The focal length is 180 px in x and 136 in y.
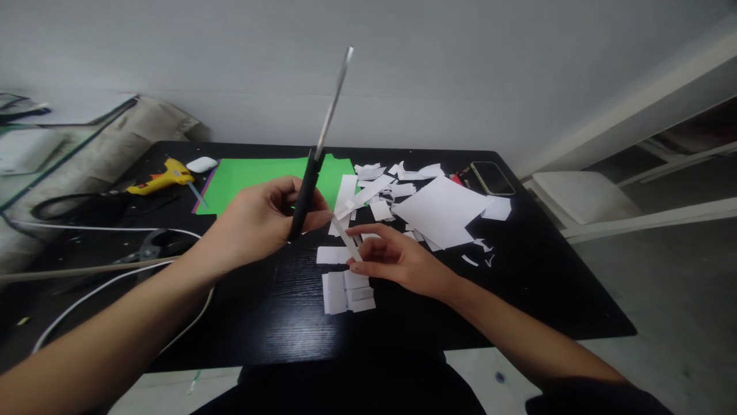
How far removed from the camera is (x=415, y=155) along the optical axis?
1.770 feet

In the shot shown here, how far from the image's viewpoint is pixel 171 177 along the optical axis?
1.317ft

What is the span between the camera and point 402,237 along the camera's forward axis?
0.230 metres

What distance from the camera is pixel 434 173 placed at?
480 millimetres

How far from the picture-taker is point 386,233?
236 millimetres

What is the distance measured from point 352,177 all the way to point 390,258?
28.3 centimetres

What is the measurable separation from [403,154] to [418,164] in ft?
0.238

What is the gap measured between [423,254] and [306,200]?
156 millimetres

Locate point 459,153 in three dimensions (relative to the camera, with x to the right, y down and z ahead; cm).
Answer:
(29.9, -21.0, 54.8)

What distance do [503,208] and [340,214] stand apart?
0.373 m

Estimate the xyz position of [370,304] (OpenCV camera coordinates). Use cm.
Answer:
(1.7, 20.8, 29.2)

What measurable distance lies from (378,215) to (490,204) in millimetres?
262

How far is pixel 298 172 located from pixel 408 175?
0.289m

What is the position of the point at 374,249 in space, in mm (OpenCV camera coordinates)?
(20, 80, 254)

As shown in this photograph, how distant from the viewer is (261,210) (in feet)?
0.524

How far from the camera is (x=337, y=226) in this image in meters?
0.219

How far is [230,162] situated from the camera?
1.532 feet

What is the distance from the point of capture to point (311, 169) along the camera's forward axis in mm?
147
